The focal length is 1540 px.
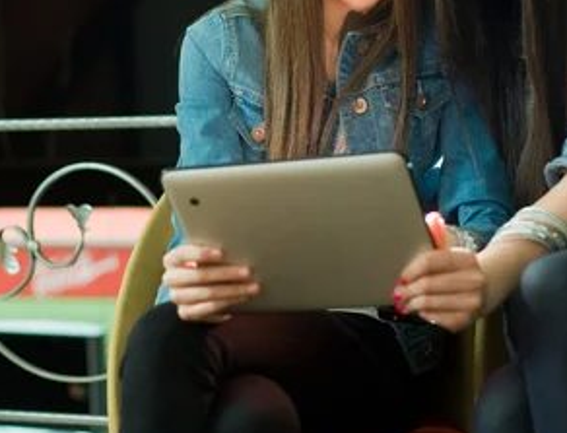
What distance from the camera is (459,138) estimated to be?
180 centimetres

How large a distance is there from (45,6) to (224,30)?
3925 millimetres

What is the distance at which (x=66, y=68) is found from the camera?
5.69 m

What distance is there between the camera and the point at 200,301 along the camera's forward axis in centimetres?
157

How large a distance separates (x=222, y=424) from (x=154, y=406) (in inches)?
2.9

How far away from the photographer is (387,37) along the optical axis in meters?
1.83

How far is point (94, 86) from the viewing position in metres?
5.65

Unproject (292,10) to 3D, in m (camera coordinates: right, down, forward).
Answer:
(0.01, -0.25, 1.84)

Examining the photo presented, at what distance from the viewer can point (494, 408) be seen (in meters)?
1.46

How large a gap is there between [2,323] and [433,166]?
4.53 meters

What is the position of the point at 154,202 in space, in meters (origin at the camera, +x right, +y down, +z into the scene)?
(-0.18, -0.02, 2.13)

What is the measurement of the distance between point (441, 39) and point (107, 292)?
4.20 metres

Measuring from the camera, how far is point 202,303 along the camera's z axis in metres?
1.57

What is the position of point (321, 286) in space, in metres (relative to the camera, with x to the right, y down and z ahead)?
(0.04, 0.07, 1.56)

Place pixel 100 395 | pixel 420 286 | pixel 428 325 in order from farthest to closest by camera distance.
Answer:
1. pixel 100 395
2. pixel 428 325
3. pixel 420 286

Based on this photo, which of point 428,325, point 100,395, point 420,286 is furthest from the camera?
point 100,395

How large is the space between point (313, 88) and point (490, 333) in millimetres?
369

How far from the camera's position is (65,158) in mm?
5792

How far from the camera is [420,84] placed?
182 cm

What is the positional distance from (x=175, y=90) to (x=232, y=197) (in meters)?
3.99

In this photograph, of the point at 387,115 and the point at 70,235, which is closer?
the point at 387,115

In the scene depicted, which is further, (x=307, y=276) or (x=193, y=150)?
(x=193, y=150)

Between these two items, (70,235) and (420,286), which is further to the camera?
(70,235)
